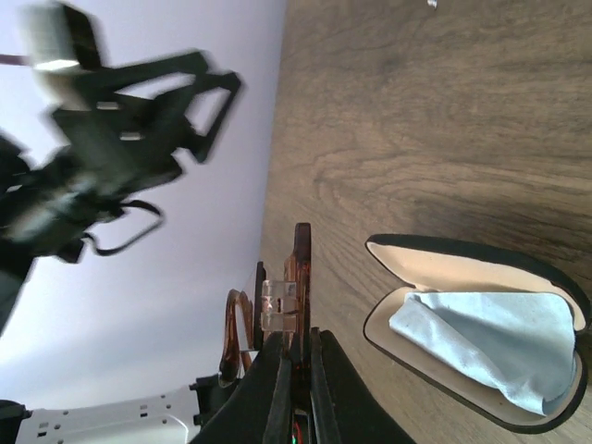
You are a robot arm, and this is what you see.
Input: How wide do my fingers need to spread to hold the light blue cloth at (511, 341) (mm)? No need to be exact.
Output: 58 millimetres
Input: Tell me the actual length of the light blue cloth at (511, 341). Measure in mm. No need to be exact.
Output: 96 millimetres
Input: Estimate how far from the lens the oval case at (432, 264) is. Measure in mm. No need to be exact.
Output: 248 millimetres
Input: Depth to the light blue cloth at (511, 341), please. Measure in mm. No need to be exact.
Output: 213 millimetres
